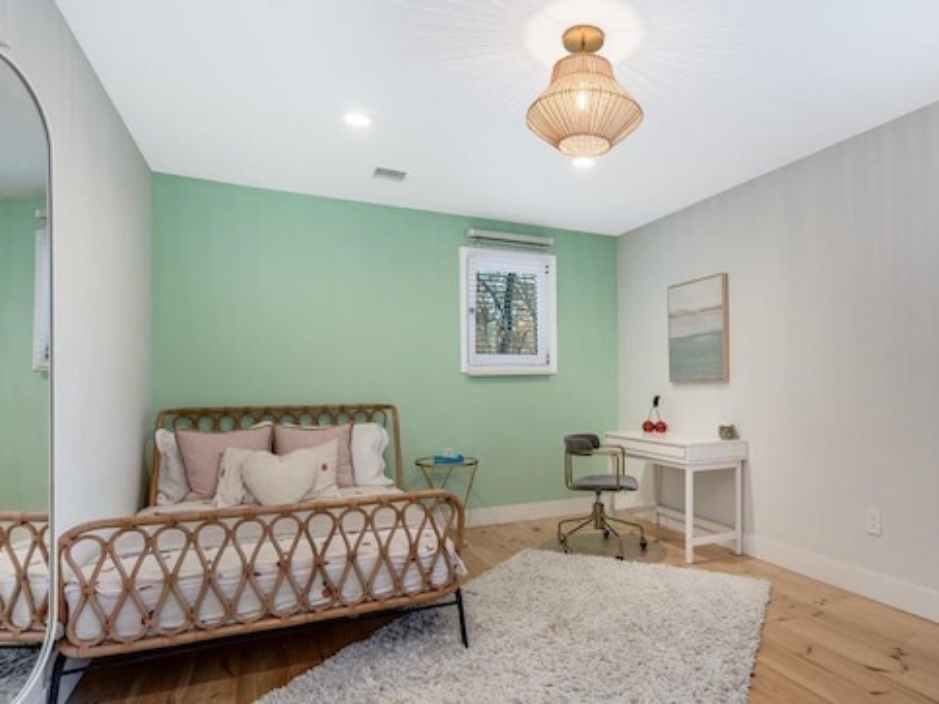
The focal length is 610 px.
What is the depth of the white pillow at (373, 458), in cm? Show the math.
Opposite edges: (369, 422), (373, 486)
Physical size ~ 39.9 cm
Size in the image = sqrt((373 - 369)**2 + (486 - 422)**2) = 64 px
Depth = focal length * physical size / size in the image = 610 * 39.9 / 64 = 380.3 cm
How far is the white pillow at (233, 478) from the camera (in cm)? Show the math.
Opposite edges: (231, 446), (232, 506)
Physical size ~ 31.3 cm
Size in the image = sqrt((232 - 231)**2 + (506 - 446)**2) = 60 px
Depth = focal length * physical size / size in the image = 610 * 31.3 / 60 = 318.2 cm
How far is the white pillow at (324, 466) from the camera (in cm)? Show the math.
Opposite edges: (324, 442), (324, 497)
Physical size ~ 30.3 cm
Size in the image = 497 - 442 = 55 px
Depth = focal length * physical size / size in the image = 610 * 30.3 / 55 = 336.1 cm
